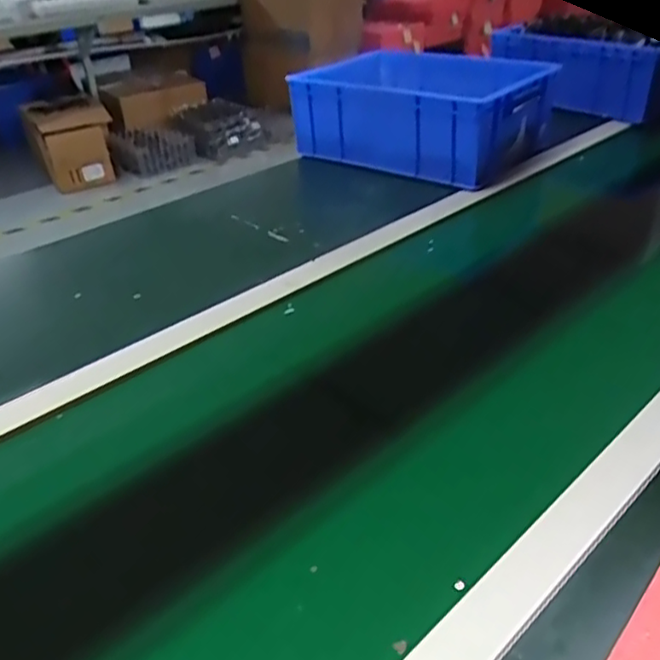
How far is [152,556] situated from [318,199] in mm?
734

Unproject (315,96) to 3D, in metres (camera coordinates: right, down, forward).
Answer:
(-0.027, -0.417, 1.148)

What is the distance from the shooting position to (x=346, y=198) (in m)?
1.211

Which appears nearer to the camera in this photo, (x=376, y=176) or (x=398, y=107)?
(x=398, y=107)

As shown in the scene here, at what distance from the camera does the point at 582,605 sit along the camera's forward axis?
429 millimetres

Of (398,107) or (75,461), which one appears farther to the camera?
(398,107)

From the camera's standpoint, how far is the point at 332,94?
111.5 cm

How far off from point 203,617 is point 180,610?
1.21 inches

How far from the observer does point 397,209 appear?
1.189 metres

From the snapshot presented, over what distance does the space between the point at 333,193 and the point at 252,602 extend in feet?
2.425

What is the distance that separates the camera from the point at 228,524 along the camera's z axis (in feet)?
2.611

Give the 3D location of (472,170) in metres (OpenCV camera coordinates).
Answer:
(0.218, -0.244, 0.979)

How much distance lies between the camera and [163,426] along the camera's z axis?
77.5 centimetres

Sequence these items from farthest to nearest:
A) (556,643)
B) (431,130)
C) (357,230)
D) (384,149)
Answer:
(357,230) > (384,149) > (431,130) > (556,643)

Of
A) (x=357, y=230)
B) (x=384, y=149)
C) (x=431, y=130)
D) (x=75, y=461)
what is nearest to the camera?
(x=75, y=461)

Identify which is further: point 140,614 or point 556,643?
point 140,614

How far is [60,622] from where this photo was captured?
726 millimetres

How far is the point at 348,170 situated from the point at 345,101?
12.1 cm

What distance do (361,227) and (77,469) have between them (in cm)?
71.9

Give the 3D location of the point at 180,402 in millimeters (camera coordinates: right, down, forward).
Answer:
(-182, 89, 781)

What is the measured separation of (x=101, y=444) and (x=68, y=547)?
12.2 cm

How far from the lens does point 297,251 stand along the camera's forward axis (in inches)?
37.82

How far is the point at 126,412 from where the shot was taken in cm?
75.6
